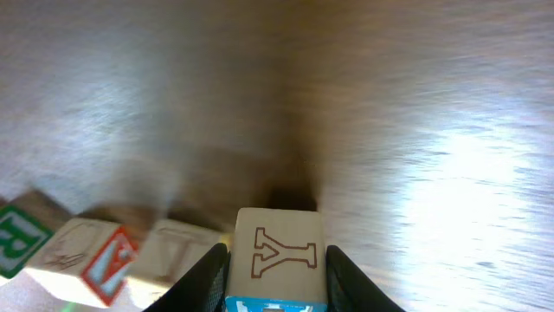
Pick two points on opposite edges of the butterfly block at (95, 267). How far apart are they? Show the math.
Physical size ≈ 4.2 cm
Edges: (56, 233), (120, 288)
Size in the image = √((120 − 56)² + (288 − 233)²) = 84 px
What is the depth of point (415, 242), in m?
0.10
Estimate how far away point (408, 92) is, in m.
0.07
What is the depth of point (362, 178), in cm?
9.3
